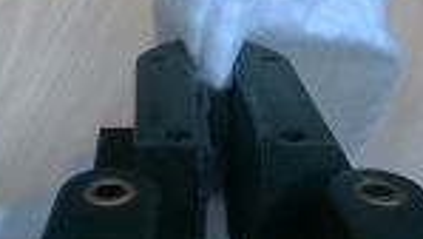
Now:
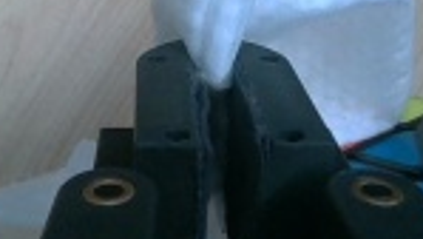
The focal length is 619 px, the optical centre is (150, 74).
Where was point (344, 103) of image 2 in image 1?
out of view
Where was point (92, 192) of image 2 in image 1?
on the gripper
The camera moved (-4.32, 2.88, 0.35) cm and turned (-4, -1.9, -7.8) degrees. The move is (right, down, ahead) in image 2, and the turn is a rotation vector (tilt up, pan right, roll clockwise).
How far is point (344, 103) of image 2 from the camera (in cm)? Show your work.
In image 1: out of view, so can't triangulate
Depth ≈ 13.6 cm
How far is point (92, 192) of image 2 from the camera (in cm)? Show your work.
In image 1: it moves with the camera, so can't triangulate
Depth ≈ 7.2 cm
